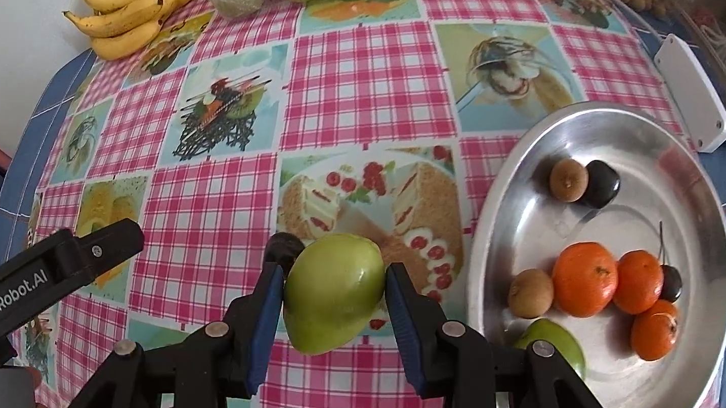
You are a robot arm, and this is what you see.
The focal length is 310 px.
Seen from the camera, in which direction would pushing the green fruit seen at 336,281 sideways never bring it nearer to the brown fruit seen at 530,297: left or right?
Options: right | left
left
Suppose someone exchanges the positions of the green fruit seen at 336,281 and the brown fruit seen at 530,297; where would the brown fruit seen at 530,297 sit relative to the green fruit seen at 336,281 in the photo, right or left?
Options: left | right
left
